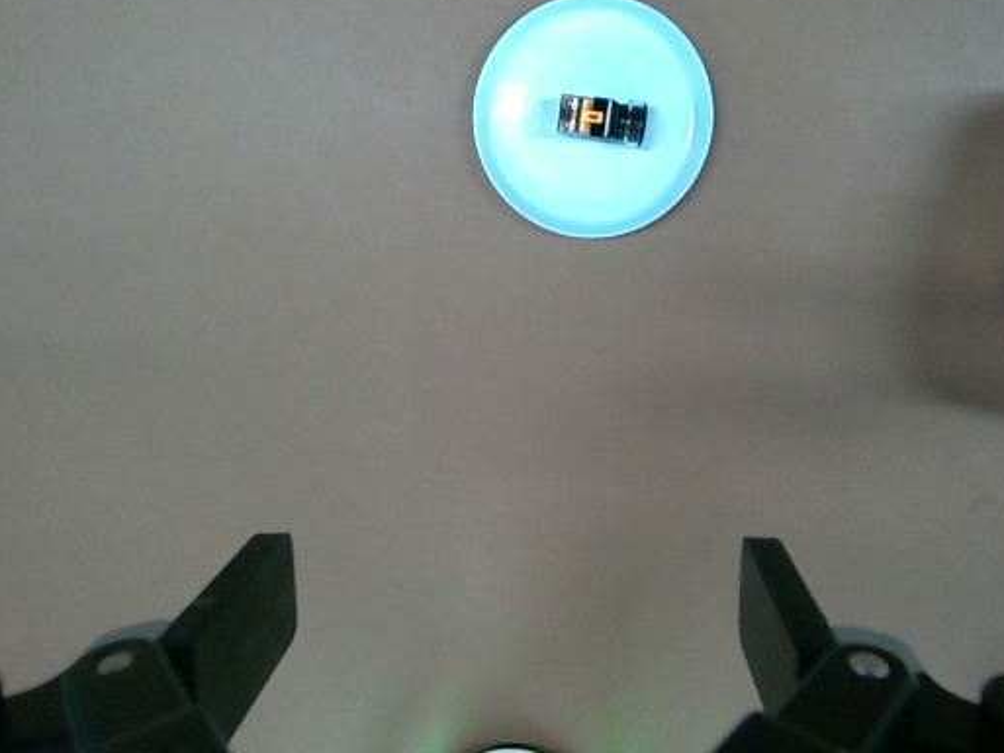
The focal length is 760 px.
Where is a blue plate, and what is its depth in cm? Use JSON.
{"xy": [588, 44], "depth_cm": 58.8}
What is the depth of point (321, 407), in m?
0.65
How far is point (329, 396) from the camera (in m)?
0.65
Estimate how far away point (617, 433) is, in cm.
64.6
